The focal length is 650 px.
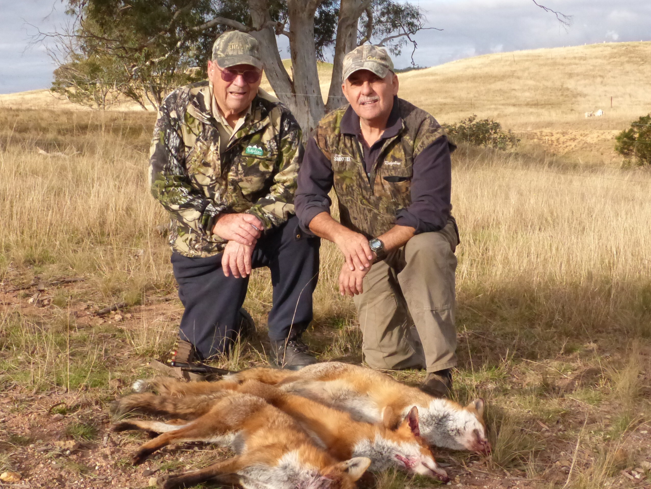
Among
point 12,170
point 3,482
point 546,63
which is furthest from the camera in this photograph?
point 546,63

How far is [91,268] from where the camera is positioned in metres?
6.31

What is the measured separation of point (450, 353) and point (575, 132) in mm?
28399

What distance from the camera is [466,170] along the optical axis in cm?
1349

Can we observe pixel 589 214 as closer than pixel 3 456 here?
No

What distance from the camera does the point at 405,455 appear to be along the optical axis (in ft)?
10.9

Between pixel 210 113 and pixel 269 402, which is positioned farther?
pixel 210 113

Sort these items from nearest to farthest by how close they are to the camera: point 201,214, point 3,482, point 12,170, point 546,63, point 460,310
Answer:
point 3,482, point 201,214, point 460,310, point 12,170, point 546,63

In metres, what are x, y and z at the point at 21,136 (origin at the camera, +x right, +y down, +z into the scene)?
(-7.35, -2.61, 15.87)

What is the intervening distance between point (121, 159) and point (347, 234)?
781 cm

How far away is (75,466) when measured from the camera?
3.19 meters

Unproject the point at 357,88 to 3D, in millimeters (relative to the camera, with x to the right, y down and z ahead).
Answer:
(210, -1016, 4252)

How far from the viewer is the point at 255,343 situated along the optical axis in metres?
4.95

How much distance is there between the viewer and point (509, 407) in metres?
4.10

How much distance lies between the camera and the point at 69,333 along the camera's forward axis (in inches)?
190

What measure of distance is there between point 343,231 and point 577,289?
2871mm

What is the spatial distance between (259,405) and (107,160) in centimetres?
871

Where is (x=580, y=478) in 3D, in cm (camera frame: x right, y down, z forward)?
(126, 116, 320)

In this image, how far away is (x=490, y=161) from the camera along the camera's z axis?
15.9 meters

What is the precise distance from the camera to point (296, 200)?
14.8 feet

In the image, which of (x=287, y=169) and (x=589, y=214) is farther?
(x=589, y=214)

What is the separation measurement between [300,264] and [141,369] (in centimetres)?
129

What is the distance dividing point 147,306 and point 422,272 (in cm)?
264
